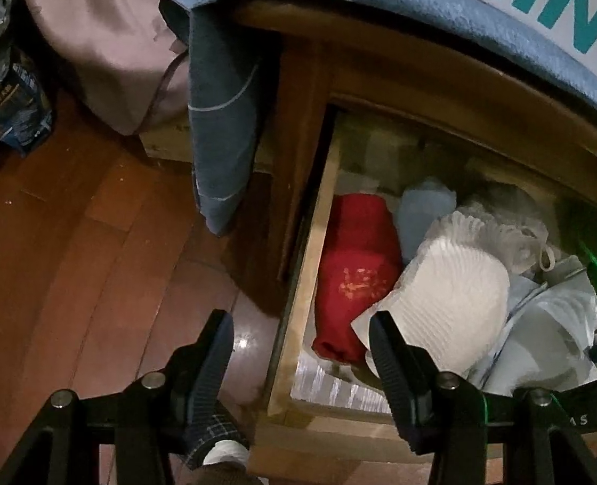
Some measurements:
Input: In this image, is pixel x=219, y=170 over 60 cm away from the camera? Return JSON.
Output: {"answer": false}
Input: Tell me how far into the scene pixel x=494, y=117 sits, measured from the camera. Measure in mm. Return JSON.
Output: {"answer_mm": 150}
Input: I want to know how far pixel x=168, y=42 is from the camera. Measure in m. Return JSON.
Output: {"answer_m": 0.384}
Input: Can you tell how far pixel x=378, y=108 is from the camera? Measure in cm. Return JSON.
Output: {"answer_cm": 17.7}
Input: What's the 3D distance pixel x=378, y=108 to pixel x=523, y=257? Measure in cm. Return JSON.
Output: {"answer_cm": 21.5}
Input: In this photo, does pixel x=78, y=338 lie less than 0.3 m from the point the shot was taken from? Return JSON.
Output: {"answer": false}
